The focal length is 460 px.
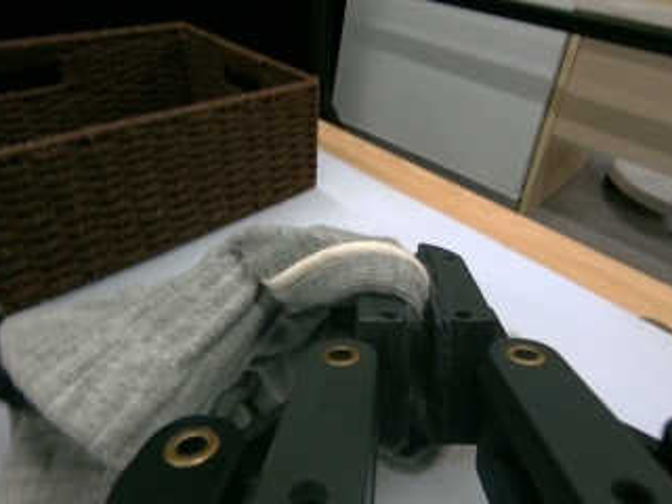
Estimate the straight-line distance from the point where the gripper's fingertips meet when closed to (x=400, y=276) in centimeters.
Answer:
1.9

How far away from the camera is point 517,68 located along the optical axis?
4.429 ft

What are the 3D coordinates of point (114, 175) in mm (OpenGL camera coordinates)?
(-165, 57, -352)

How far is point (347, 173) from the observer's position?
54.2 centimetres

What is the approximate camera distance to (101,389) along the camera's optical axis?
0.313ft

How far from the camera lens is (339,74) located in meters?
1.877

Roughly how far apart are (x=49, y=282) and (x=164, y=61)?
351 mm

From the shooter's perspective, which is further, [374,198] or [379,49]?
[379,49]

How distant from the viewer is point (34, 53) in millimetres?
498

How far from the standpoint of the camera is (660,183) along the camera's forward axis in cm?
155.6

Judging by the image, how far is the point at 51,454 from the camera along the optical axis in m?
0.164

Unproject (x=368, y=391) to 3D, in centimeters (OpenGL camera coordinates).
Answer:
(0.5, -1.9, -6.3)

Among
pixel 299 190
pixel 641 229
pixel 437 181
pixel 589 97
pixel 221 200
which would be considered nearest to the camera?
pixel 221 200

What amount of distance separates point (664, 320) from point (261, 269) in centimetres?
43.1

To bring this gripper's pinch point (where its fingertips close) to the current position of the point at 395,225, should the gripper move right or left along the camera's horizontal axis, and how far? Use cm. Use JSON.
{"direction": "right", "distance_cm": 4.5}

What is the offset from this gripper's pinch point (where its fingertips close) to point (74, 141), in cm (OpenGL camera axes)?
(-19.4, 8.4, -21.0)

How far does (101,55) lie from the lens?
0.541m

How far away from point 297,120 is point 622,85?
1178 millimetres

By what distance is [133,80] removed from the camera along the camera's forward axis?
1.892 ft

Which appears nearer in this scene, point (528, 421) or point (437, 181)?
point (528, 421)

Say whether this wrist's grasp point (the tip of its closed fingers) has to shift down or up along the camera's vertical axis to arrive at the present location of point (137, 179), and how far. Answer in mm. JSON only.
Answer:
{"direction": "up", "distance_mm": 65}

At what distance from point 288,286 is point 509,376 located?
4.9 centimetres

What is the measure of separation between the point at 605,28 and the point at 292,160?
68.3 cm

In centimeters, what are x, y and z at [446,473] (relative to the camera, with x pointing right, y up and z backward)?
(6.4, -12.8, -25.9)

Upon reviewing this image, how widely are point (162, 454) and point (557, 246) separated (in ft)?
1.614

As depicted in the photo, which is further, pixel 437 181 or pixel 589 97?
pixel 589 97

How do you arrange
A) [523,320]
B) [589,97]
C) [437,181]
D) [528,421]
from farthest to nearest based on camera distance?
1. [589,97]
2. [437,181]
3. [523,320]
4. [528,421]
